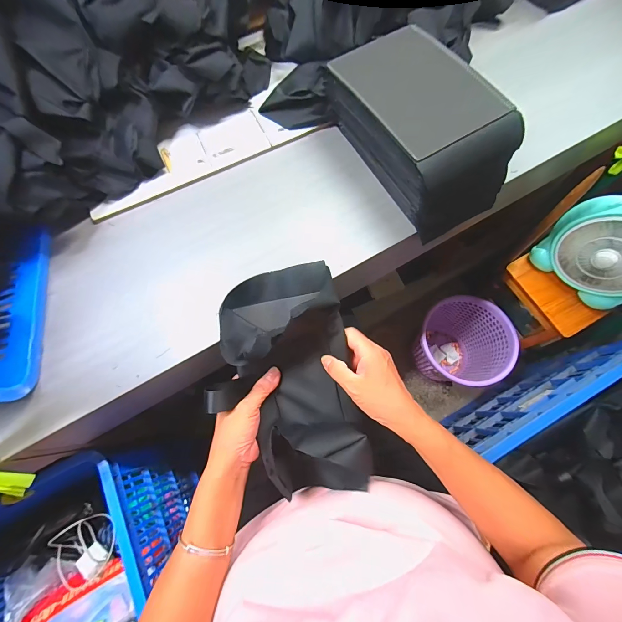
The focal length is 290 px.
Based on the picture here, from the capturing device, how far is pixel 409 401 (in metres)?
0.321

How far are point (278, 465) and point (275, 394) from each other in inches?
3.29

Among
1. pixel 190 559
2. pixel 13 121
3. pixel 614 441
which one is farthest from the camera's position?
pixel 614 441

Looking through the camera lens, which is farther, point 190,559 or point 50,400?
point 50,400

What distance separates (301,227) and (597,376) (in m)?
0.701

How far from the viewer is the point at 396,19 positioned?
0.498 m

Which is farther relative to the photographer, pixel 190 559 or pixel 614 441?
pixel 614 441

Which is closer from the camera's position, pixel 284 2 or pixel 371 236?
pixel 371 236

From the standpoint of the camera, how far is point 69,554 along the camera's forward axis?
65.9 centimetres

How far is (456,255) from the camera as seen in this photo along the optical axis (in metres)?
0.916

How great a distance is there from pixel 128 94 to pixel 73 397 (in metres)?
0.493

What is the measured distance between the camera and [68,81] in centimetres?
44.1

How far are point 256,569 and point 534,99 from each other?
88.0cm

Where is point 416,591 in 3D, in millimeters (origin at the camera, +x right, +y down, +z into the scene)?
(82, 218, 225)

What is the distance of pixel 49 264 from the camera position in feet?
1.568

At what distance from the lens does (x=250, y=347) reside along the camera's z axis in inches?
14.61

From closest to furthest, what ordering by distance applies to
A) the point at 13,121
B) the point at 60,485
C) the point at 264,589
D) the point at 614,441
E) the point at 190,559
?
the point at 264,589
the point at 190,559
the point at 13,121
the point at 60,485
the point at 614,441

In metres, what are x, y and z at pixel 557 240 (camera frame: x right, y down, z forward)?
(0.576, -0.165, 0.674)

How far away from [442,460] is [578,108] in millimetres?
687

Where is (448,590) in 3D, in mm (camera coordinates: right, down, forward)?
(105, 212, 219)

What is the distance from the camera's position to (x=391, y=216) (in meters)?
0.473

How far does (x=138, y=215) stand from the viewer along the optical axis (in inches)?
19.58

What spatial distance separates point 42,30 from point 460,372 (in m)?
1.305
